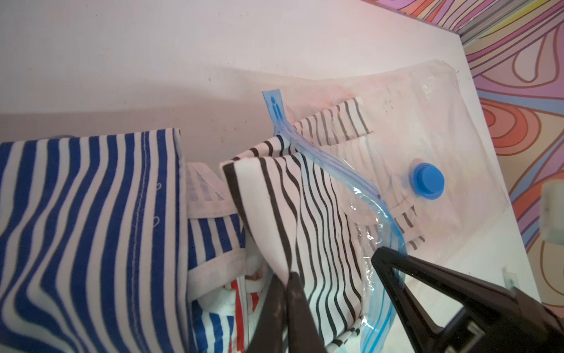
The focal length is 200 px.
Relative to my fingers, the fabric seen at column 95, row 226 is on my left.
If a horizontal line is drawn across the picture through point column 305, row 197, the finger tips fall below it.
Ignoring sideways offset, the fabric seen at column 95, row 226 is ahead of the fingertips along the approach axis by 2.0 cm.
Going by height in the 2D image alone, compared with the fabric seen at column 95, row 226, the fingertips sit lower.
